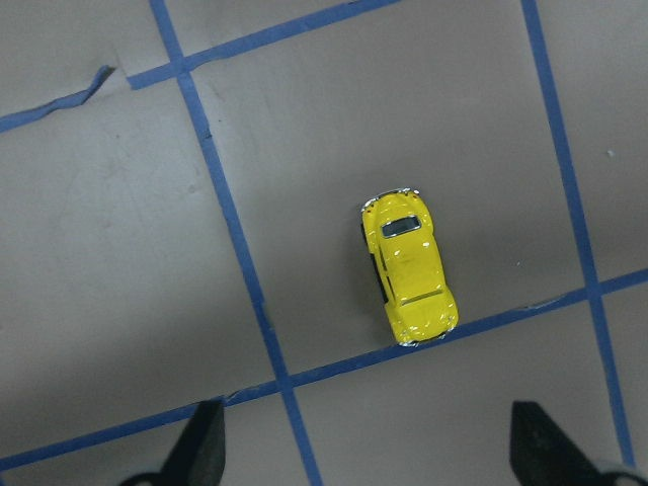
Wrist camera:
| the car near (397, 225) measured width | 4cm |
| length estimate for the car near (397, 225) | 11cm |
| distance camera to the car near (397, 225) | 31cm |
